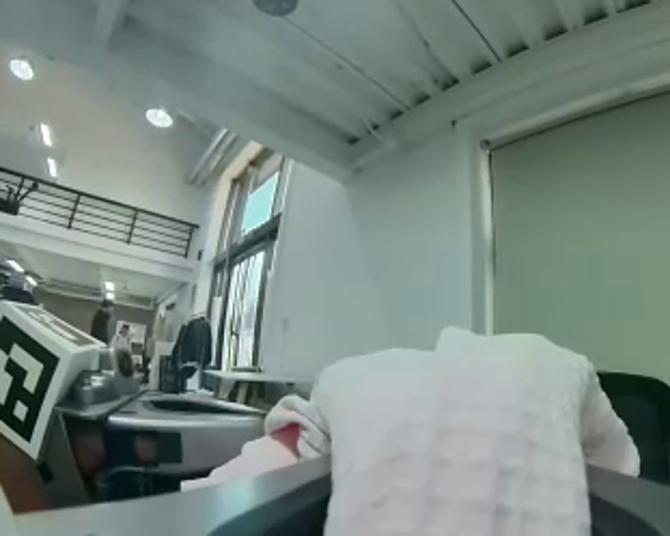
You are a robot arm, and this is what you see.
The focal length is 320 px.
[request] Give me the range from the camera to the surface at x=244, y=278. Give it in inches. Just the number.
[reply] 208.2
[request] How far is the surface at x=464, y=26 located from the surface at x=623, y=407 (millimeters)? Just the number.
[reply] 1953
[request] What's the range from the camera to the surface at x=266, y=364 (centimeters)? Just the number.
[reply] 337.2
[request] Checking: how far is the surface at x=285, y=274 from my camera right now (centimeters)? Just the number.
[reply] 339.7
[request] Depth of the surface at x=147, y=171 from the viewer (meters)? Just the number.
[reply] 7.245
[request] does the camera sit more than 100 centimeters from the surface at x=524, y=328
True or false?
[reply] True.
